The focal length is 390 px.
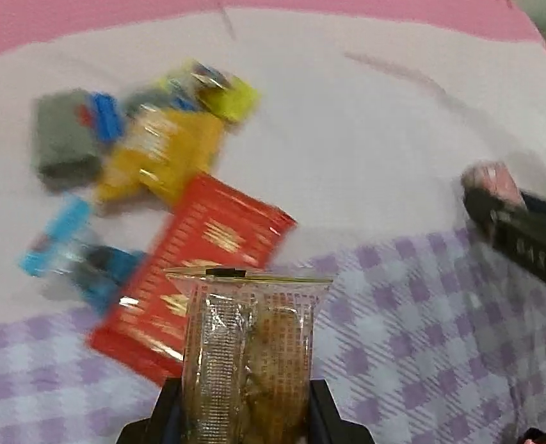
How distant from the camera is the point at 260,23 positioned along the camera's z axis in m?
0.317

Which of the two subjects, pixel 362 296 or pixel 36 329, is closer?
pixel 36 329

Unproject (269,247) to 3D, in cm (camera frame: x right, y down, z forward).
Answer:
(-0.2, 1.3, 19.8)

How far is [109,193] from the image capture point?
0.195 metres

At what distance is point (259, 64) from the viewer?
286 mm

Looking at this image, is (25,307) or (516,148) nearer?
(25,307)

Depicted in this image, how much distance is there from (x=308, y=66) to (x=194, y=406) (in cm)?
26.4

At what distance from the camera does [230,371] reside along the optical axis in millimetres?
105

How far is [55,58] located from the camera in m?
0.269

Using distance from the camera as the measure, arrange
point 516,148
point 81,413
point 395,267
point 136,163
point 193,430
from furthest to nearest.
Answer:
point 516,148
point 395,267
point 136,163
point 81,413
point 193,430

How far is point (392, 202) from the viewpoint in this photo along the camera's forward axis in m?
0.239

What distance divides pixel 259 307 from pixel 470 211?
19.1 cm

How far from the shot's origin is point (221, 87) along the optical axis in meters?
0.239

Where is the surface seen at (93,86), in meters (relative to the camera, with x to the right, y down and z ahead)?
(-0.127, -0.103, 0.255)

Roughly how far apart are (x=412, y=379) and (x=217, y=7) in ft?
1.099

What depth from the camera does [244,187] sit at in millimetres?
226

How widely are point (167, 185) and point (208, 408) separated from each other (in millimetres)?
127

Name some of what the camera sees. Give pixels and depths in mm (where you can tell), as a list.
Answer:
- clear packet [247,398]
- red packet [216,221]: 197 mm
